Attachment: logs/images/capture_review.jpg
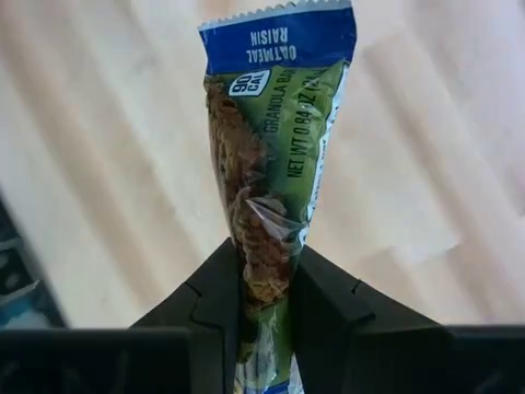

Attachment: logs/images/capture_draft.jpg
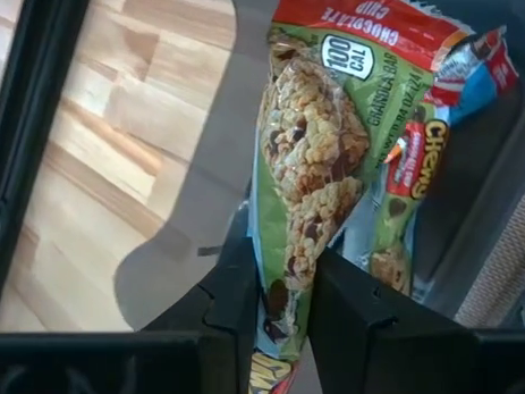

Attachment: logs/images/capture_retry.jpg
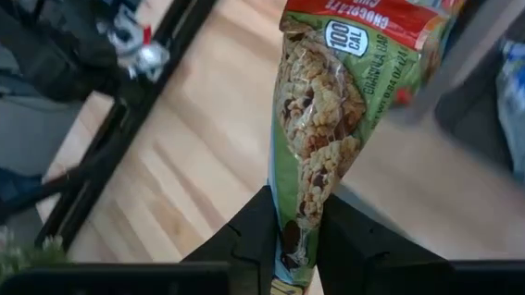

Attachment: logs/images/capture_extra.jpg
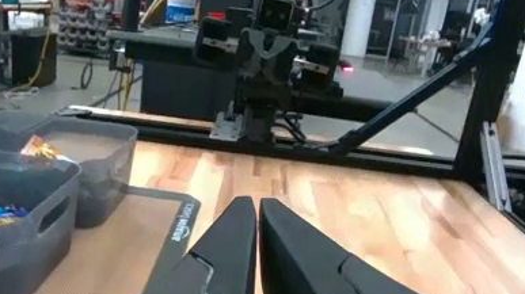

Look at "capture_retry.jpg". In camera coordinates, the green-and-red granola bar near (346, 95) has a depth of 7.8cm.
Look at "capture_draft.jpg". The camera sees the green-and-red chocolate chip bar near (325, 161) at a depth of 8.2cm.
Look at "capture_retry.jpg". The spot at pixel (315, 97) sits 7.7cm from the camera.
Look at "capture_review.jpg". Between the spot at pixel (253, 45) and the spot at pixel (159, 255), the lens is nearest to the spot at pixel (253, 45).
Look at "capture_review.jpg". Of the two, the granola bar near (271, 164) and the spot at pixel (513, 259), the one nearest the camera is the granola bar near (271, 164).
